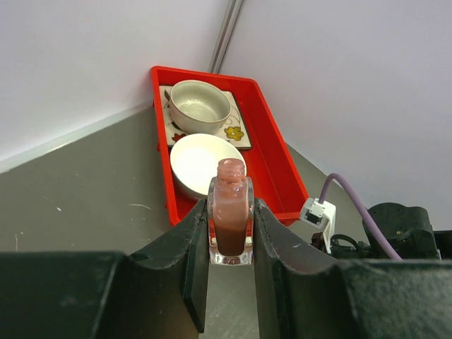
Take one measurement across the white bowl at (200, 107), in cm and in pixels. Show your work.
Real span: about 14.5 cm
Edges: (169, 106), (230, 108)
Span in pixels = sqrt((230 - 169)^2 + (108 - 106)^2) = 61 px
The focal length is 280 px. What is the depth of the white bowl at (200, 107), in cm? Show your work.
Depth = focal length * real span / span in pixels = 280 * 14.5 / 61 = 66.6 cm
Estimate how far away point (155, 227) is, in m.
0.514
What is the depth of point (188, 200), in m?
0.549
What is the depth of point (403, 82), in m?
0.583
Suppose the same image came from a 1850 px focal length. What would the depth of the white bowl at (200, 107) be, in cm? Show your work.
Depth = focal length * real span / span in pixels = 1850 * 14.5 / 61 = 439.8 cm
